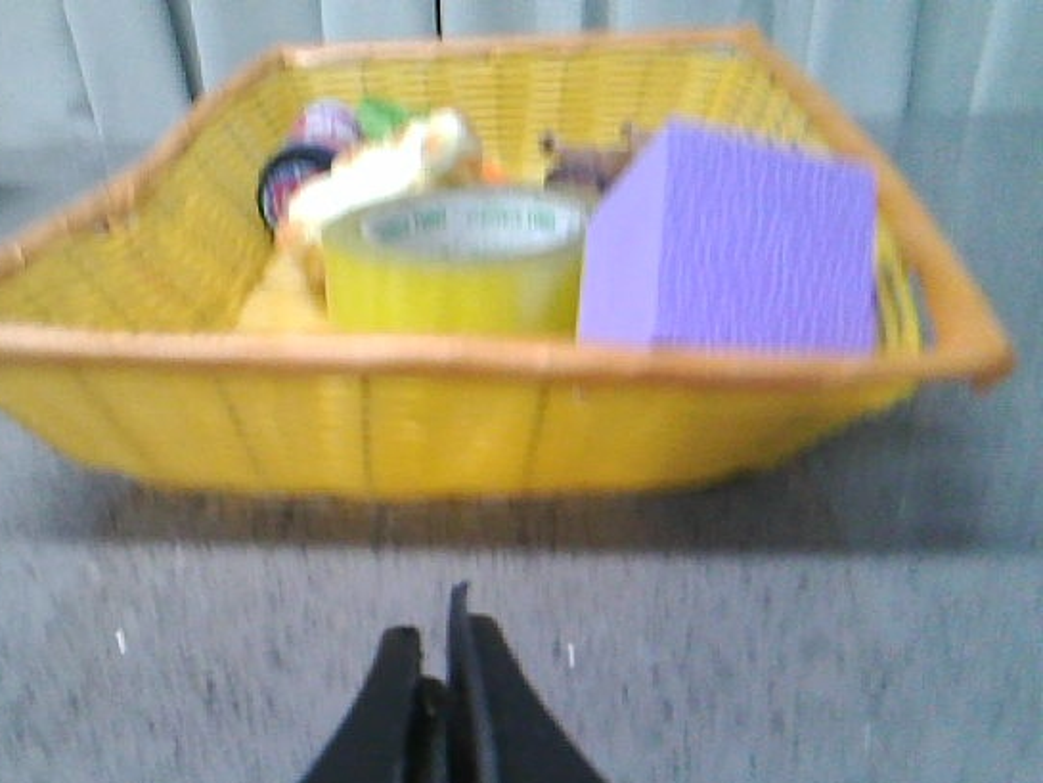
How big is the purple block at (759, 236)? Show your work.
Actual size ≈ 7.8 cm
Endpoints: (590, 229), (873, 242)
Size in the image = √((873 - 590)² + (242 - 229)²) = 283 px
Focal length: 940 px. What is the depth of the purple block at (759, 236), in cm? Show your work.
Distance from the camera = focal length × actual size / size in the image = 940 × 7.8 / 283 = 25.9 cm
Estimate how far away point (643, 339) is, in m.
0.24
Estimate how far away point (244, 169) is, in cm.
48.7
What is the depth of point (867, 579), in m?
0.25
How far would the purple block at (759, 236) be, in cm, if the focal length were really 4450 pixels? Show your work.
Distance from the camera = focal length × actual size / size in the image = 4450 × 7.8 / 283 = 122.7 cm
